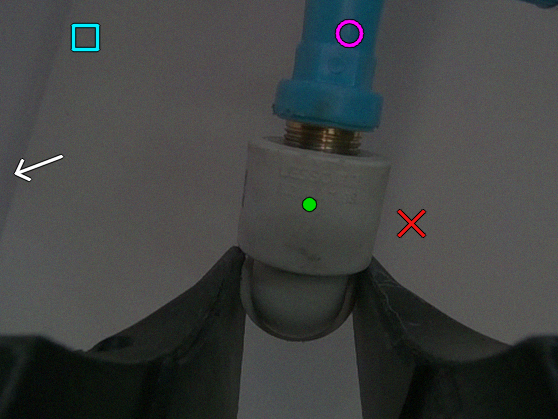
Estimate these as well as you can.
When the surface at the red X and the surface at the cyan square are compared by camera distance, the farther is the surface at the cyan square.
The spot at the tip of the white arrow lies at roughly 64.2 cm from the camera.
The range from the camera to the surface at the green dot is 10.1 cm.
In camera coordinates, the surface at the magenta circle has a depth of 9.8 cm.
